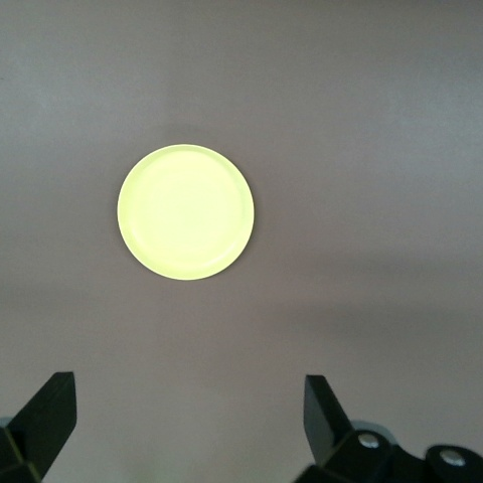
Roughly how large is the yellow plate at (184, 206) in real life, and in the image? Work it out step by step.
Physical span ≈ 18.3 cm
Opposite edges: (118, 212), (253, 212)
Apparent span = 253 - 118 = 135 px
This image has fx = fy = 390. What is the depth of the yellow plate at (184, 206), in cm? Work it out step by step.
Depth = focal length * physical span / apparent span = 390 * 18.3 / 135 = 52.9 cm
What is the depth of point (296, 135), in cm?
52.1
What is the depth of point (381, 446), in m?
0.101
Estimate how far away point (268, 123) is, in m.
0.519
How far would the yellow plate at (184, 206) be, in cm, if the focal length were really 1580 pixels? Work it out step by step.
Depth = focal length * physical span / apparent span = 1580 * 18.3 / 135 = 214.2 cm
